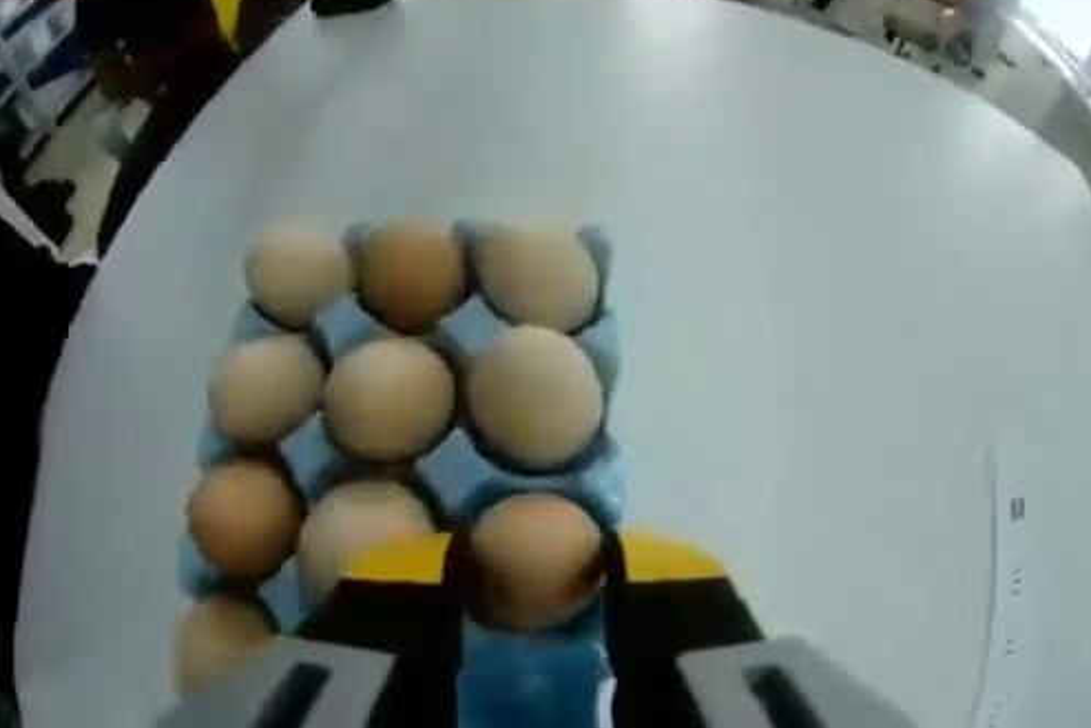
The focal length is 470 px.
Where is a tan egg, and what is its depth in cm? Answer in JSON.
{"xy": [532, 390], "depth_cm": 12.7}
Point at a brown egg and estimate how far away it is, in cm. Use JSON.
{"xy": [242, 512], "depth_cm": 10.6}
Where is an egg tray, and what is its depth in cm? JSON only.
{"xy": [463, 479], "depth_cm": 12.5}
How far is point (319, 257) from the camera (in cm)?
15.9
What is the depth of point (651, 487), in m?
0.156
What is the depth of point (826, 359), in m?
0.180
